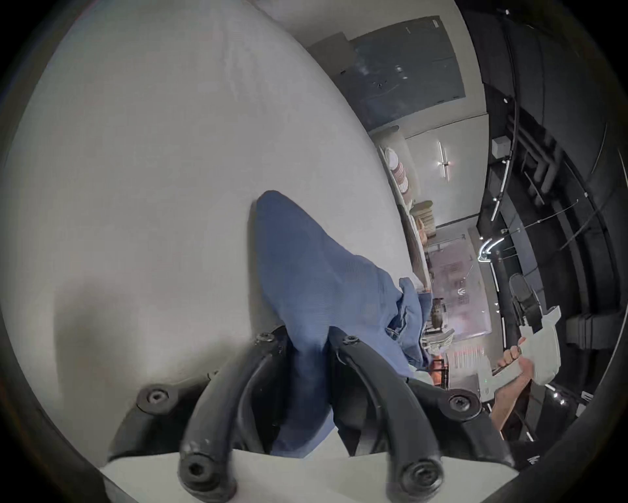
farther target (the surface at (444,338), the surface at (445,266)):
The surface at (445,266)
farther target (the surface at (439,307), the surface at (474,303)):
The surface at (439,307)
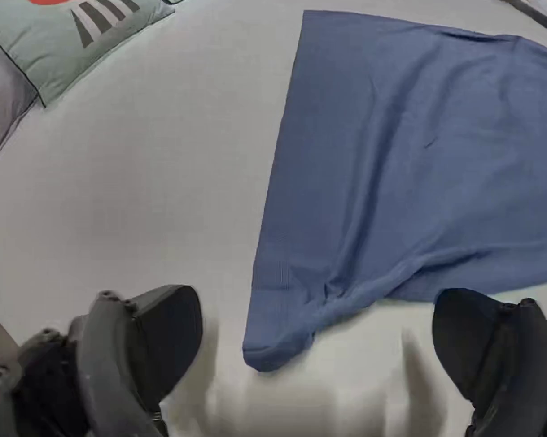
farther target (the surface at (353,304), the surface at (142,106)):
The surface at (142,106)
farther target (the surface at (416,262), the surface at (362,51)):
The surface at (362,51)
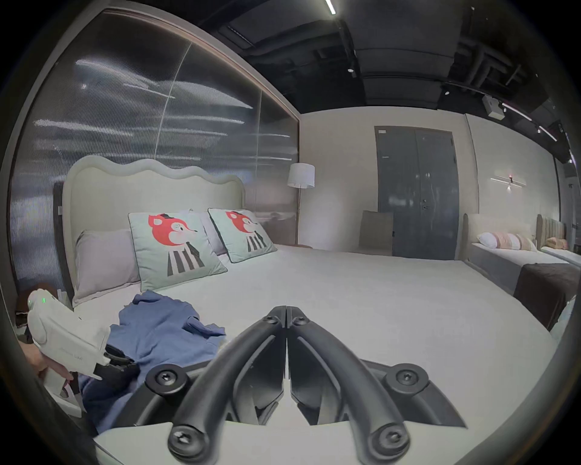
farther target (the surface at (415,130), the surface at (343,262)):
The surface at (415,130)
farther target (the surface at (200,288), the surface at (356,226)):
The surface at (356,226)
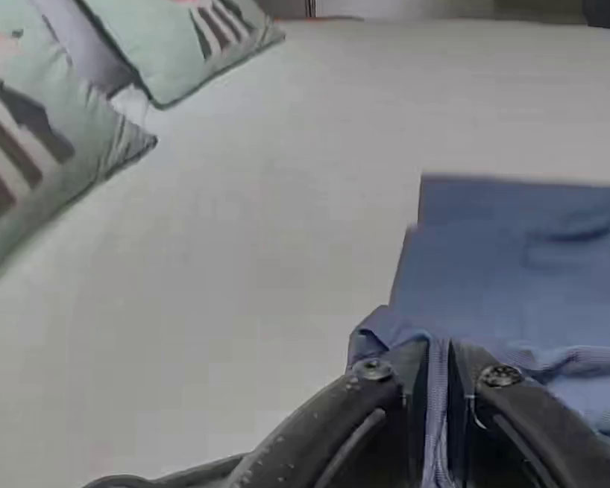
farther target (the surface at (502,144), the surface at (126,35)):
The surface at (126,35)
farther target (the surface at (586,275), the surface at (336,149)):
The surface at (336,149)
